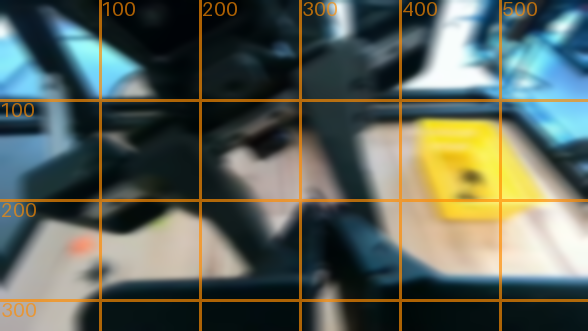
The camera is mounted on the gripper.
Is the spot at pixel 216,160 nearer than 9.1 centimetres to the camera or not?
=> no
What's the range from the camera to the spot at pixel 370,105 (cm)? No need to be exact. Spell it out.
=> thirteen centimetres
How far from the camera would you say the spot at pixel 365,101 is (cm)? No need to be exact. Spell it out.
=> thirteen centimetres
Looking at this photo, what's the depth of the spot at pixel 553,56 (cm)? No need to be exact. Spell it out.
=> two hundred fifty-eight centimetres
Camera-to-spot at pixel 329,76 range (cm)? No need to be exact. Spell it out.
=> eleven centimetres
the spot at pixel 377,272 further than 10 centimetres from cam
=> no
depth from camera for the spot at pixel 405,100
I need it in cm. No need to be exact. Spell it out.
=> fifty-six centimetres
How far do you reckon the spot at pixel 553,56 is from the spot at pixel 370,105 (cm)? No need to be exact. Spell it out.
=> three hundred forty-one centimetres
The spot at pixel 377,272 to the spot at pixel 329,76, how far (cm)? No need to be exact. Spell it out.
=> seven centimetres
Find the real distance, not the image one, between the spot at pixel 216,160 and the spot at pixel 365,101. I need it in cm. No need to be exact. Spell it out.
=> seven centimetres
